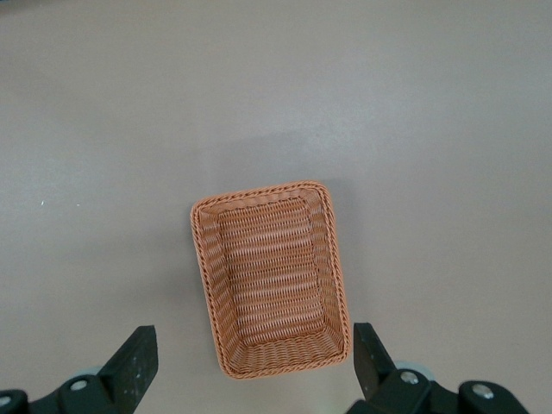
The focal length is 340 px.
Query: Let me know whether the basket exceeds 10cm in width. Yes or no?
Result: Yes
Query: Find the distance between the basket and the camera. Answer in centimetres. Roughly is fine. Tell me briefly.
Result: 64cm, roughly.
